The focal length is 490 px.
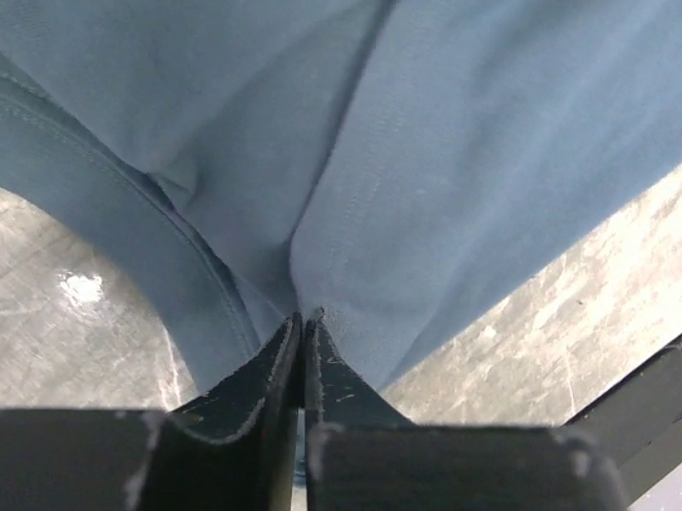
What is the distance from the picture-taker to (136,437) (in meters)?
0.032

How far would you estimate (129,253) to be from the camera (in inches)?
6.28

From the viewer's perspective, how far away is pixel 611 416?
0.318 meters

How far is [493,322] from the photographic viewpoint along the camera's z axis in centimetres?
24.7

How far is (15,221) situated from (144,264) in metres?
0.040

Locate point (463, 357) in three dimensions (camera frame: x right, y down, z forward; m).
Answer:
(0.061, 0.051, 0.246)

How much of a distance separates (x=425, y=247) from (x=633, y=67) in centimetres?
11.1

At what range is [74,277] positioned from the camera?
158 mm

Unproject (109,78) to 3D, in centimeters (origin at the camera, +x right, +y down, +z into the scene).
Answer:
(-6.2, -4.8, 13.0)

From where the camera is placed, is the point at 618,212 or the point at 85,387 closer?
the point at 85,387

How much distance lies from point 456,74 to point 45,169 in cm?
13.6

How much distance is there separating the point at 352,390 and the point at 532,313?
192 mm

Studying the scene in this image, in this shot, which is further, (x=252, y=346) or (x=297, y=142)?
(x=252, y=346)

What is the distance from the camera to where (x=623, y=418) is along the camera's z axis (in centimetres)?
32.3

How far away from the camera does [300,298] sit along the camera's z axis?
17.4 centimetres

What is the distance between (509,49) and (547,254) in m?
0.093

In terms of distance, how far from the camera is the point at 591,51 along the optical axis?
0.611 feet

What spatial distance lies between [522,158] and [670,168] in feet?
0.305

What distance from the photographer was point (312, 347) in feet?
0.385

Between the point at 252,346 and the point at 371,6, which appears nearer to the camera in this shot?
the point at 371,6

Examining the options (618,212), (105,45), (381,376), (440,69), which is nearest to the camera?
(105,45)

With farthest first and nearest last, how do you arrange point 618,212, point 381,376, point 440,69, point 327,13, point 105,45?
1. point 618,212
2. point 381,376
3. point 440,69
4. point 327,13
5. point 105,45

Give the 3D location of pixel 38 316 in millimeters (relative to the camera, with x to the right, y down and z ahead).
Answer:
(-100, 20, 157)
